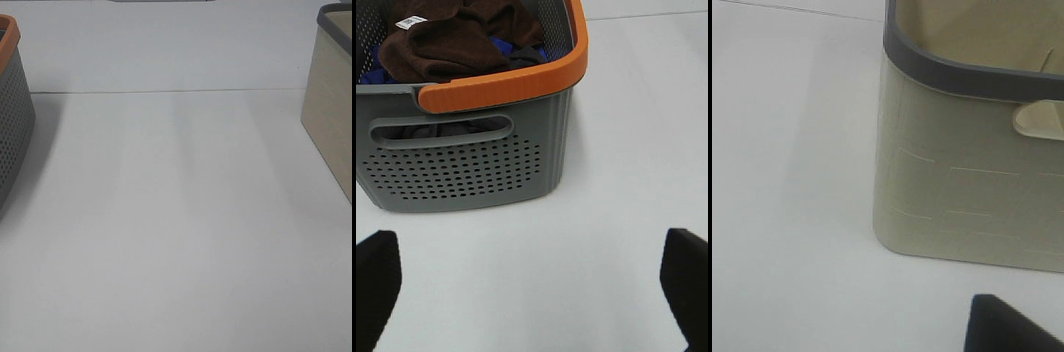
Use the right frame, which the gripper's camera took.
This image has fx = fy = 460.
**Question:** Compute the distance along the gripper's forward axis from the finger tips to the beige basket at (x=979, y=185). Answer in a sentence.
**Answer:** Only counting the approach direction, the beige basket at (x=979, y=185) is forward of the fingertip plane by 211 millimetres.

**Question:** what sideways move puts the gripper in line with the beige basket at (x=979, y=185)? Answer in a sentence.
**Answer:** The TCP must translate sideways to align with the beige basket at (x=979, y=185), by 111 millimetres right.

